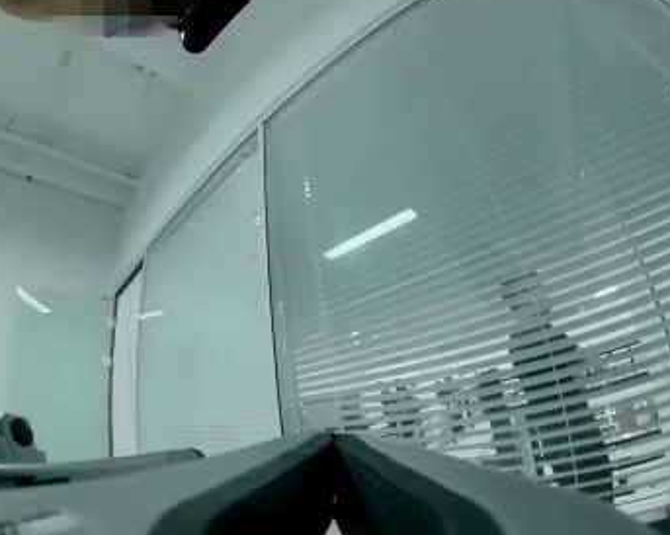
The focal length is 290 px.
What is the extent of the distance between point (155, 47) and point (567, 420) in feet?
9.066

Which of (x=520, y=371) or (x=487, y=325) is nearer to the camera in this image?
(x=520, y=371)

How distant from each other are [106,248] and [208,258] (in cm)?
196.8

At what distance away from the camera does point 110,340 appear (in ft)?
6.604

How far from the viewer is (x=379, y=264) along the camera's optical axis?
2.055 feet

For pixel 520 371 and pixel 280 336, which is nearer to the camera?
pixel 520 371

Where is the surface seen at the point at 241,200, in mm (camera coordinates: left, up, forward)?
(352, 256, 1076)

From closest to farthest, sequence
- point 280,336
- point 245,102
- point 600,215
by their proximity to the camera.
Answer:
point 600,215, point 280,336, point 245,102

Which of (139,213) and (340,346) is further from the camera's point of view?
(139,213)

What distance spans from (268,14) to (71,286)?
8.231ft

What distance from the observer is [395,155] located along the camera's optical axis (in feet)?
2.229

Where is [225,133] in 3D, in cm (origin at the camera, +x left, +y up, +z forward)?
(53.2, 65.8, 134.0)

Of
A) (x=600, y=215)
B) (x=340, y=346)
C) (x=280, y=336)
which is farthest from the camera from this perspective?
(x=280, y=336)

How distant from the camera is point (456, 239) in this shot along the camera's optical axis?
535 mm

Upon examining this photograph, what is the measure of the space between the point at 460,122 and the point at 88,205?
313.7cm

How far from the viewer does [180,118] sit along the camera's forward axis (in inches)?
80.67

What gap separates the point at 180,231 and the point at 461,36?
1.411 meters

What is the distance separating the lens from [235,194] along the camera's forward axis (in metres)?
1.119

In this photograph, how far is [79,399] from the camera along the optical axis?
5.484ft

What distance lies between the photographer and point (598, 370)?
333 millimetres

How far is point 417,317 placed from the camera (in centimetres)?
54.2

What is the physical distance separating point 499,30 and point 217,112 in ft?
4.783

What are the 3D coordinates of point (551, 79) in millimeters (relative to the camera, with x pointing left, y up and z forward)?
(-442, 394, 473)
